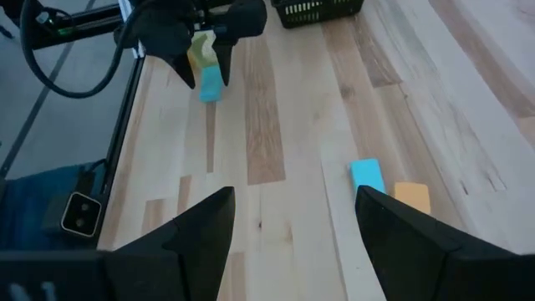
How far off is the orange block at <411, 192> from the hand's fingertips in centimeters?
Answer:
18.6 centimetres.
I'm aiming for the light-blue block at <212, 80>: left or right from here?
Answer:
Left.
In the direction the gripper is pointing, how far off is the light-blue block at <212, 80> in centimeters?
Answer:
32.1 centimetres.
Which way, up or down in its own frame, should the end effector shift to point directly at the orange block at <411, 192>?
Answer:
Down.
